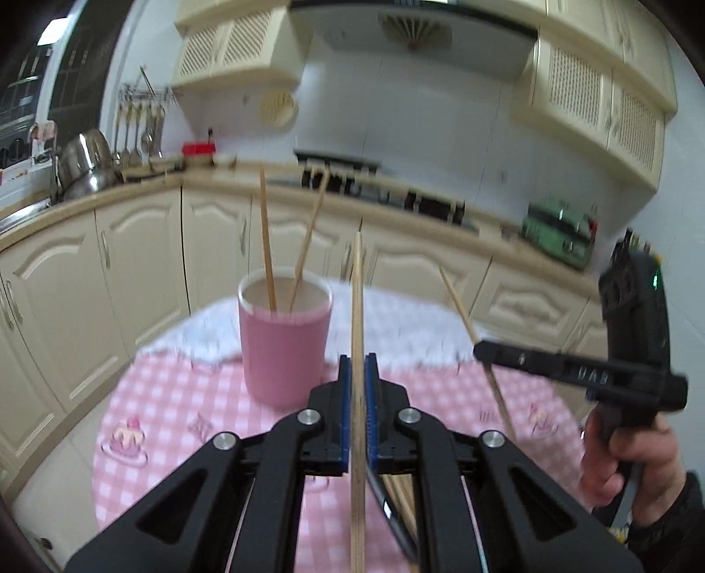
Quick one: pixel (441,180) or pixel (470,453), which is farther out from the camera?
Pixel (441,180) is farther.
Estimate the distance from the camera to pixel (231,294). [centimeters]
About 109.0 cm from the camera.
How do pixel (384,509) and pixel (159,187) compare, which is closer to the camera?
Pixel (384,509) is closest.
Distance of pixel (384,509) relative to pixel (470,453)? [centimeters]
15.8 cm or so.
Please estimate how far pixel (159,187) lies from pixel (286,158). [centimeters]
~74.2 cm
Where along the depth axis is pixel (286,158), counting from the camera? [centimeters]
Looks like 134.2 cm.
please estimate depth for pixel (499,202)
[centimeters]
Depth: 113.9 cm.
